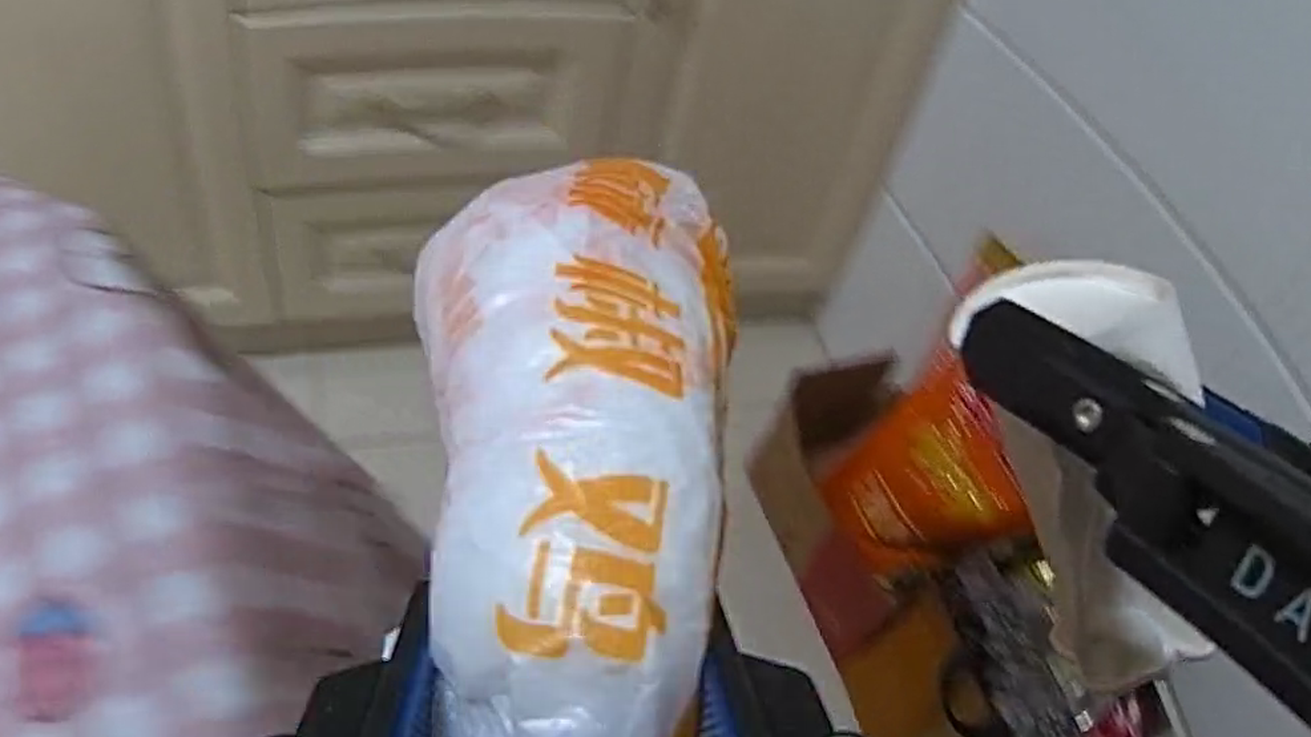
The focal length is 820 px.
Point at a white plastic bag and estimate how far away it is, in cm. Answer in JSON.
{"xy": [585, 494], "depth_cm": 9.8}
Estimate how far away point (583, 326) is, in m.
0.11
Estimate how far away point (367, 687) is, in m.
0.09
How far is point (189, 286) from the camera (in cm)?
97.4
